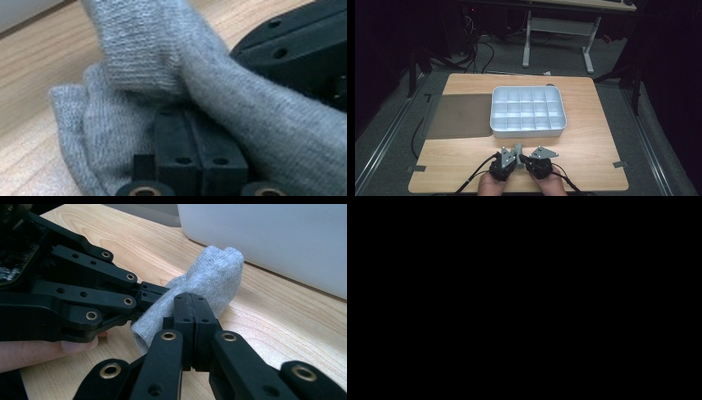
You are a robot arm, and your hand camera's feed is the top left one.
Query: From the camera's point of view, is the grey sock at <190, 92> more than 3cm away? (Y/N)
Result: Y
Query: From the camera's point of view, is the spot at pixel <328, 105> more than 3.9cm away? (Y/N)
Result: Y
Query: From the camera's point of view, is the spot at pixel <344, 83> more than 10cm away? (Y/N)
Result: N
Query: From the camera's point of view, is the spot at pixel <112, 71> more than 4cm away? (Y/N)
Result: Y
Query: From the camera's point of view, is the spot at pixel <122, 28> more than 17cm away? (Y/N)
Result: N
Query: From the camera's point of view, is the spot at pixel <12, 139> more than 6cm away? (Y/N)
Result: Y
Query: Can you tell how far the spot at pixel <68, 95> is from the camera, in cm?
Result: around 9.6cm
